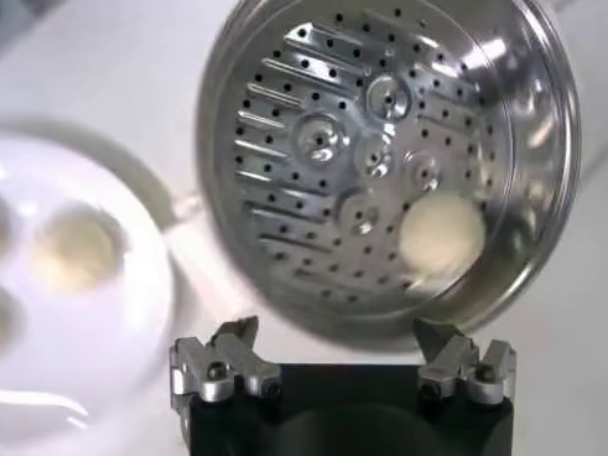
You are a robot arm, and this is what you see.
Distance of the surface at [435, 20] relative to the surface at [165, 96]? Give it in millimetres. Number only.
297
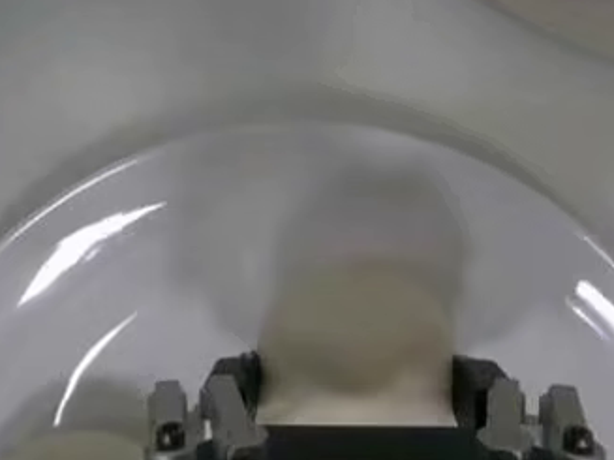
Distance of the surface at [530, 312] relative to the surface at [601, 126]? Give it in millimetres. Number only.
89
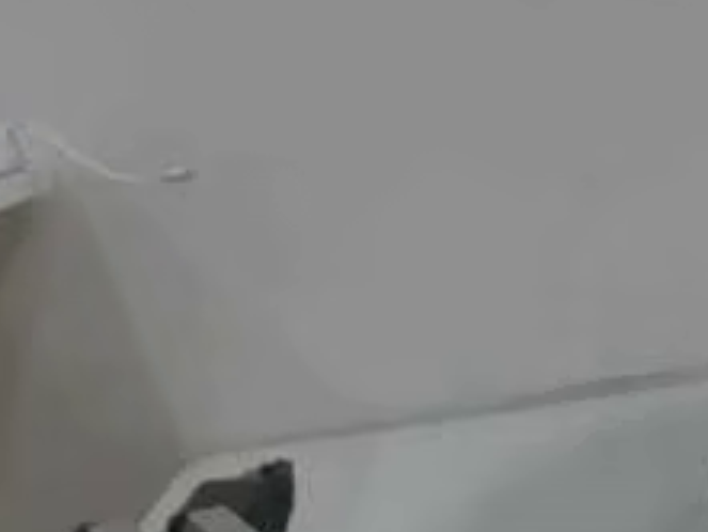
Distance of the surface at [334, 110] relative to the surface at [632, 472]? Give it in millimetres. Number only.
279
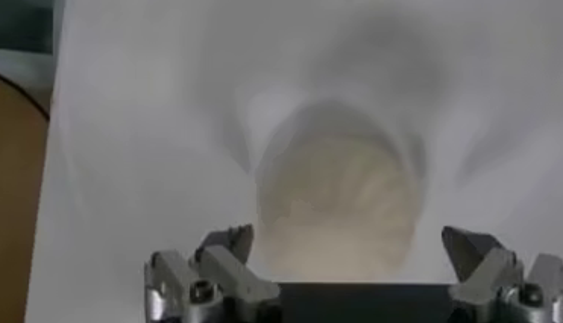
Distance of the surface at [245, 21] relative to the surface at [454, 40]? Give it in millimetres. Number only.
114
